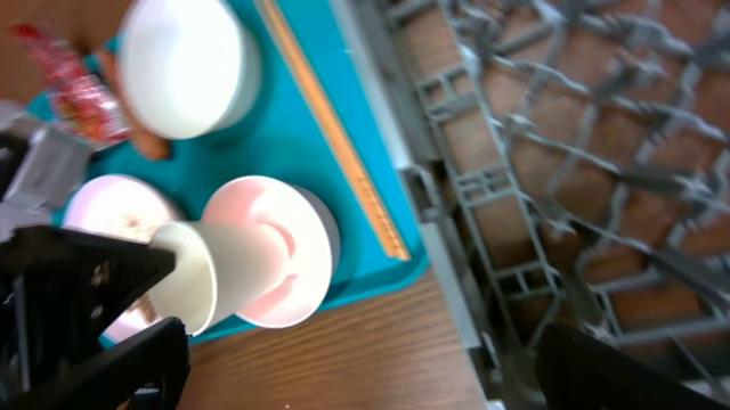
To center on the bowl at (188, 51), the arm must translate left.
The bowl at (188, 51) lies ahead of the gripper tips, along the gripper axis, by 27.1 centimetres.
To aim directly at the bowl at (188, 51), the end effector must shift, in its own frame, up.
